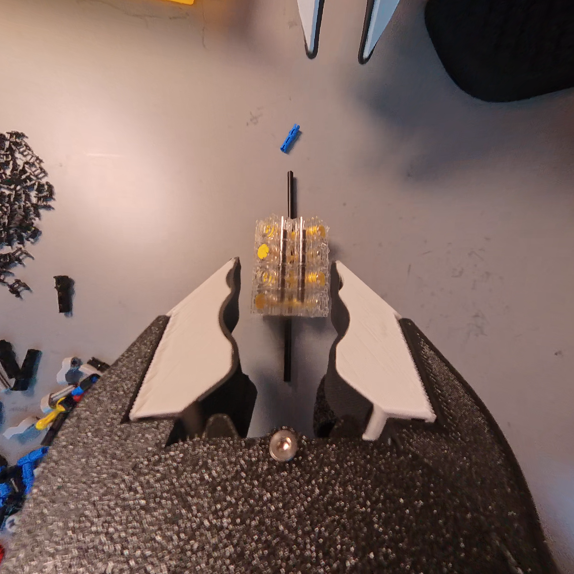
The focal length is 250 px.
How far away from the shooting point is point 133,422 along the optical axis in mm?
60

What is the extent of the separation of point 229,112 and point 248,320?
0.534 ft

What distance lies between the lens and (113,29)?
7.73 inches

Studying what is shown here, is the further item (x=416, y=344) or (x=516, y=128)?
(x=516, y=128)

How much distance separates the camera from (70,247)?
16.8 cm

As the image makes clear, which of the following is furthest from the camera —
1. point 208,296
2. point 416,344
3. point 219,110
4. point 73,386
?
point 219,110

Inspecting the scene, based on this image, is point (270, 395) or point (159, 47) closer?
point (270, 395)

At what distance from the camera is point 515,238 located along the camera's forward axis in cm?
19.9

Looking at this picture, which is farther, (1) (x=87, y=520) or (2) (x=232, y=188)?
(2) (x=232, y=188)

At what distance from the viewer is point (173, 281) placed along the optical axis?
6.73 inches

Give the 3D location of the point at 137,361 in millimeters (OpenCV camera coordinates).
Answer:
(-46, 23, 75)

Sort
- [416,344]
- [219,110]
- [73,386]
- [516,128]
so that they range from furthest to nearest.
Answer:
[516,128] → [219,110] → [73,386] → [416,344]

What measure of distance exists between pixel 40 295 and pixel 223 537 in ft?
0.647

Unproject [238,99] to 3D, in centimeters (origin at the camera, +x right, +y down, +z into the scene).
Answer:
(-3.9, -14.8, 19.7)

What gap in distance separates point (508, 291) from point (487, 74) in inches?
7.03

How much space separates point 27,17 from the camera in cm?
19.1

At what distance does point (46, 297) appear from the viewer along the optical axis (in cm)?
16.2

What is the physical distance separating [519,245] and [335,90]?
0.196 m

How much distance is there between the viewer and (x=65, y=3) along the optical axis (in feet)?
0.643

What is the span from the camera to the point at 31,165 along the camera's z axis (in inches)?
6.82

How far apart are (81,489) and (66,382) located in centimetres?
14.2

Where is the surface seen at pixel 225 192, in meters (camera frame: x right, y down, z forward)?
(-0.046, -0.070, 0.185)

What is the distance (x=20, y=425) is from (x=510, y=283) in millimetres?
343
